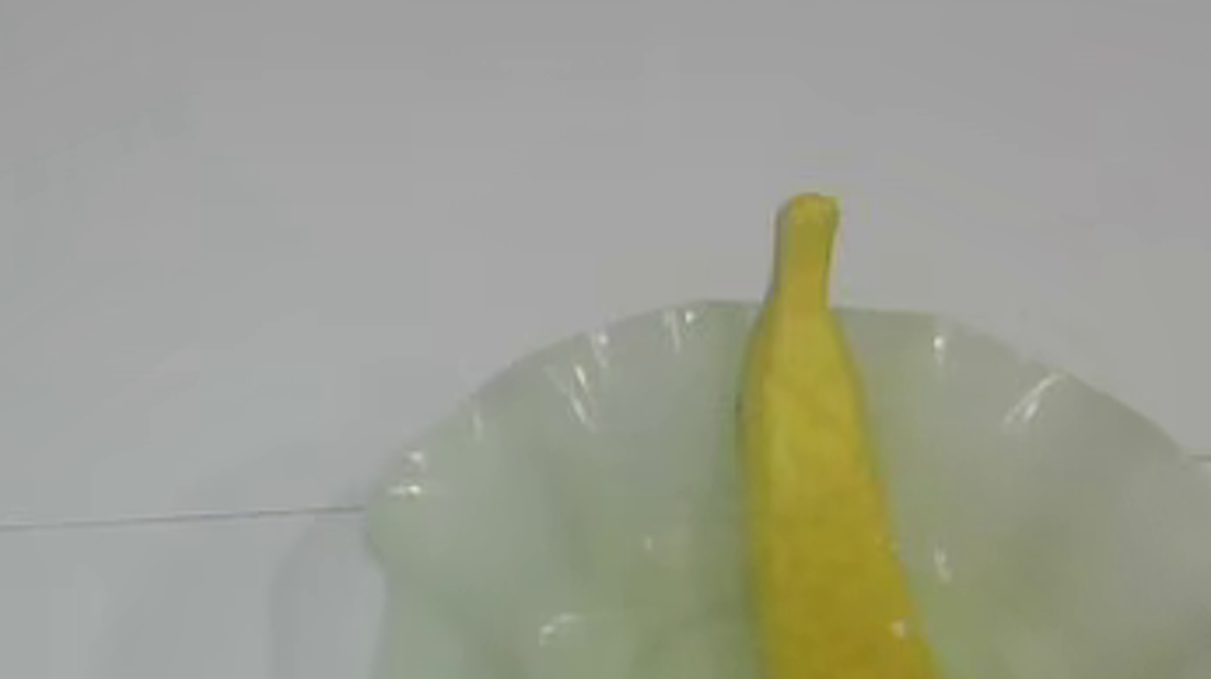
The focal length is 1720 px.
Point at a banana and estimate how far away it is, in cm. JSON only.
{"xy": [859, 607], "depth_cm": 42.6}
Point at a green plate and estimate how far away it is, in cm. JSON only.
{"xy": [1149, 607], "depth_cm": 43.1}
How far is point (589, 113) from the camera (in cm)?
64.1
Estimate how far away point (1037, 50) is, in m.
0.69
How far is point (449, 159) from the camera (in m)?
0.61
